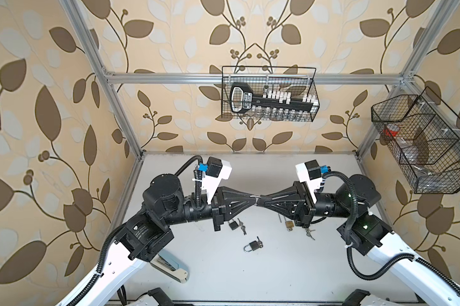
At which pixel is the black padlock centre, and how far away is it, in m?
(255, 244), 0.906 m
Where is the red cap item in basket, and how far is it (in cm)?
(392, 129), 88.4 cm
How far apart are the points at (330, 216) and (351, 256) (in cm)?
9.4
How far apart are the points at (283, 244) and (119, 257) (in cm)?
64.1
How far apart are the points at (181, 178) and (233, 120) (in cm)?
73.3
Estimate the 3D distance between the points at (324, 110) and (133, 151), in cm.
97.5
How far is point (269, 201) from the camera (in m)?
0.531
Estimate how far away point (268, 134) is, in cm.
117.5
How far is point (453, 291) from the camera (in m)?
0.413
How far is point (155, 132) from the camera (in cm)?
117.7
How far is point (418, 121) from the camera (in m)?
0.834
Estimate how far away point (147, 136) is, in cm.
119.9
